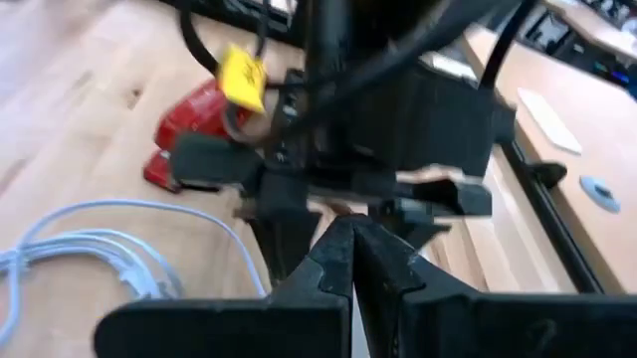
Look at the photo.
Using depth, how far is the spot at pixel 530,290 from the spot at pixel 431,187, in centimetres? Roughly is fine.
27
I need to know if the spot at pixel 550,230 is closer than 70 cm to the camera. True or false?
true
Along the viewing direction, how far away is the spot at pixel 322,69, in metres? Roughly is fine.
0.16
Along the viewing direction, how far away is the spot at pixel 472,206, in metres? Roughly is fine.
0.18
